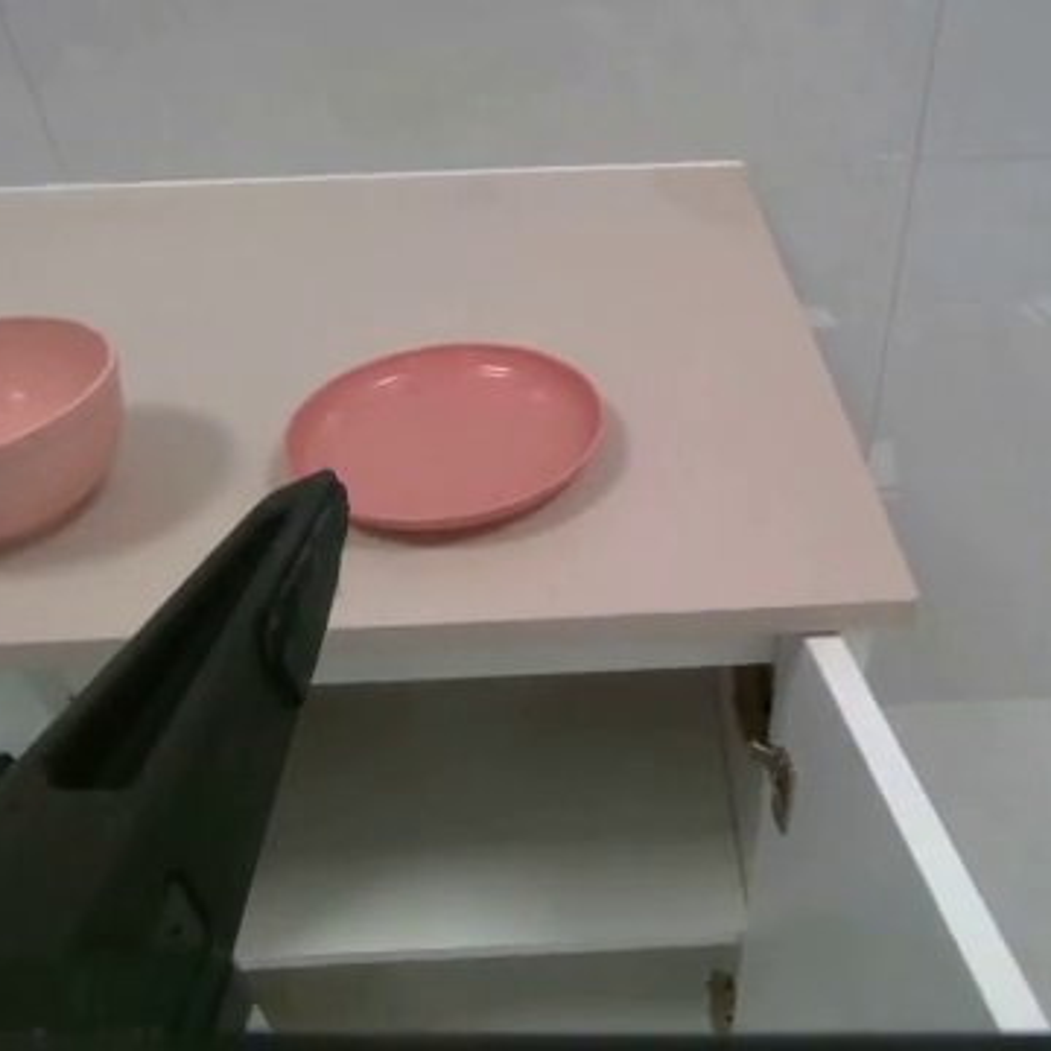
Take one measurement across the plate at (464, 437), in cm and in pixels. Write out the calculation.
Physical size: about 16.6 cm
Edge pixels: (287, 437), (599, 437)
Size in pixels = 599 - 287 = 312 px
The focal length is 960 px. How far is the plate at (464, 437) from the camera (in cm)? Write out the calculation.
Depth = focal length * physical size / size in pixels = 960 * 16.6 / 312 = 51.1 cm
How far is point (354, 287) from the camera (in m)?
0.669
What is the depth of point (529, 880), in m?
0.704
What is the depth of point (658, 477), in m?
0.493
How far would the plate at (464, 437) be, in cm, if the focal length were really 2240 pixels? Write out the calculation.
Depth = focal length * physical size / size in pixels = 2240 * 16.6 / 312 = 119.2 cm
